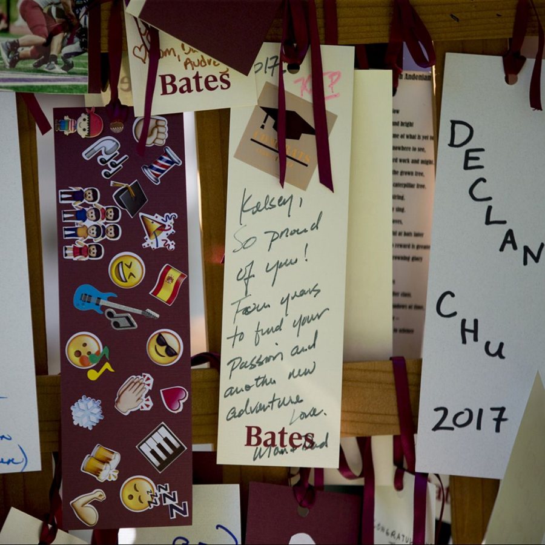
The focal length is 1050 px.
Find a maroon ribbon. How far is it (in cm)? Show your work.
Position in the image: (149, 84)
Endpoints: (142, 154), (154, 27)
Size in the image = √((154 − 142)² + (154 − 27)²) = 128 px
Real size ≈ 6.2 cm
Distance = focal length × real size / size in the image = 1050 × 6.2 / 128 = 50.9 cm
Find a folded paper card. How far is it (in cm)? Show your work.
Position in the image: (284, 274)
Endpoints: (275, 464), (309, 56)
Size in the image = √((309 − 275)² + (464 − 56)²) = 409 px
Real size ≈ 20.6 cm
Distance = focal length × real size / size in the image = 1050 × 20.6 / 409 = 52.9 cm
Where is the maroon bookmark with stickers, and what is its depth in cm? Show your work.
Position in the image: (123, 320)
Endpoints: (117, 120), (129, 525)
Size in the image = √((129 − 117)² + (525 − 120)²) = 405 px
Real size ≈ 20.2 cm
Distance = focal length × real size / size in the image = 1050 × 20.2 / 405 = 52.4 cm
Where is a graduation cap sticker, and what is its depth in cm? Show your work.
Position in the image: (296, 137)
Endpoints: (264, 85), (303, 190)
Size in the image = √((303 − 264)² + (190 − 85)²) = 112 px
Real size ≈ 5.6 cm
Distance = focal length × real size / size in the image = 1050 × 5.6 / 112 = 52.5 cm
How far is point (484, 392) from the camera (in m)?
0.54
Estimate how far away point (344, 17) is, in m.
0.52
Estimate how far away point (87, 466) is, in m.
0.52
